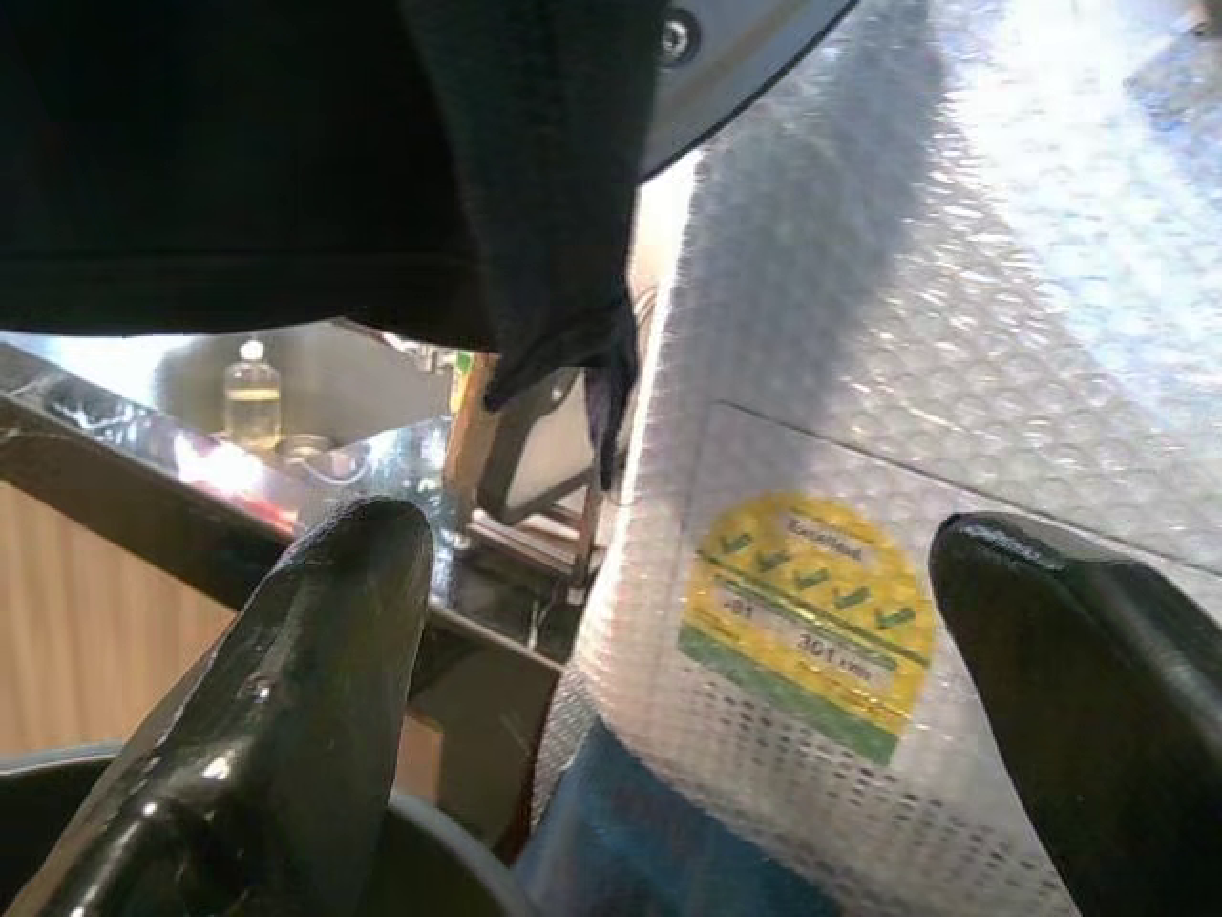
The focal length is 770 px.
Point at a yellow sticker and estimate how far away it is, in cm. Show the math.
Location: (808, 610)
Edge pixels: (699, 545), (924, 670)
Size in the image = sqrt((924 - 699)^2 + (670 - 545)^2) = 257 px
Physical size: about 8.2 cm
Distance from the camera = focal length * physical size / size in the image = 770 * 8.2 / 257 = 24.6 cm
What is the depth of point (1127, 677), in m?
0.066
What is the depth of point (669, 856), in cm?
33.3
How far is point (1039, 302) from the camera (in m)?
0.185
